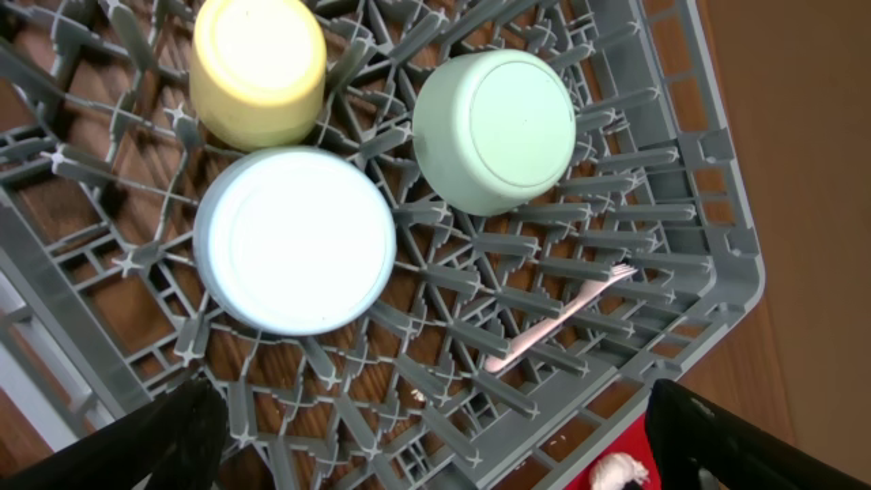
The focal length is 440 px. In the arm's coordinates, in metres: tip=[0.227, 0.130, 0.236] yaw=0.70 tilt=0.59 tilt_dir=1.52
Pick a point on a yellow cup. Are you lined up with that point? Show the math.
Yellow cup: pixel (257, 68)
Spot straight below the gripper: (313, 299)
Gap right in the image ≈ -0.027 m
Gap up in the image ≈ 0.116 m
Image right, in the arm's axes = (cos(yaw), sin(yaw)) = (cos(0.70), sin(0.70)) = (0.765, 0.644)
Image up, in the arm's axes = (-sin(yaw), cos(yaw)) = (-0.644, 0.765)
Move = gap right × image right + gap up × image up = -0.027 × (0.765, 0.644) + 0.116 × (-0.644, 0.765) = (-0.095, 0.071) m
Goal = tip + move = (0.227, 0.130) + (-0.095, 0.071) = (0.132, 0.201) m
Length of the move = √((-0.095)² + 0.071²) = 0.119 m
Lined up (within 0.02 m)? 0.119 ≥ 0.02, so no
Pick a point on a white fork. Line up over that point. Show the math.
White fork: pixel (531, 336)
Spot straight below the gripper: (313, 299)
Gap right in the image ≈ 0.191 m
Gap up in the image ≈ -0.052 m
Image right, in the arm's axes = (cos(yaw), sin(yaw)) = (cos(0.70), sin(0.70)) = (0.765, 0.644)
Image up, in the arm's axes = (-sin(yaw), cos(yaw)) = (-0.644, 0.765)
Move = gap right × image right + gap up × image up = 0.191 × (0.765, 0.644) + (-0.052) × (-0.644, 0.765) = (0.180, 0.083) m
Goal = tip + move = (0.227, 0.130) + (0.180, 0.083) = (0.407, 0.213) m
Length of the move = √(0.180² + 0.083²) = 0.198 m
Lined up already (within 0.02 m)? 0.198 ≥ 0.02, so no
